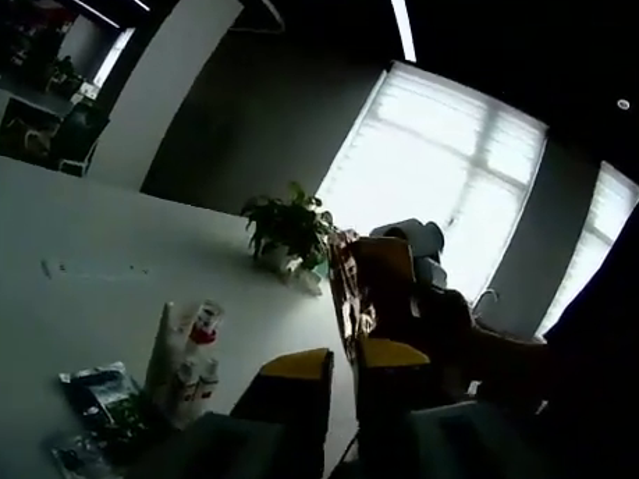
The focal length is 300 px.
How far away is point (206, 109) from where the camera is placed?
3.27m

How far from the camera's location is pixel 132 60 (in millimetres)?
1971

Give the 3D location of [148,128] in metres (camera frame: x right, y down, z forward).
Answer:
(-1.742, -1.054, 2.438)

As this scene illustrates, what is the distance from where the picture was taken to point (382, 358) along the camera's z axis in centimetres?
9.7

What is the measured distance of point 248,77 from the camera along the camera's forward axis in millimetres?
3111

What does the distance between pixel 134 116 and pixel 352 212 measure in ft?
7.62

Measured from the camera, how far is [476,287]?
2203 mm

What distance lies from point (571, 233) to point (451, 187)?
1.22 meters

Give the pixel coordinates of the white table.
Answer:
(4,275)

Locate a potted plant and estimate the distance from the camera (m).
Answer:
(287, 230), 1.135 m

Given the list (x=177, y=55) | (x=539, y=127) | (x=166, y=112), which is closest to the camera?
(x=539, y=127)

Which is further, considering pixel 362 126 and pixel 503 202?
pixel 362 126

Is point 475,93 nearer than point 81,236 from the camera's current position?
No

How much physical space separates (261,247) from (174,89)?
2.35m

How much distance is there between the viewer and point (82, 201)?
70.1 centimetres

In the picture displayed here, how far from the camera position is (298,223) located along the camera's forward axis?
1141 mm

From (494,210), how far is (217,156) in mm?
2925

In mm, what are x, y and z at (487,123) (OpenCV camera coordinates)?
(1544, -1024, 2209)

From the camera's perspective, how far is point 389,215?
2.54 metres
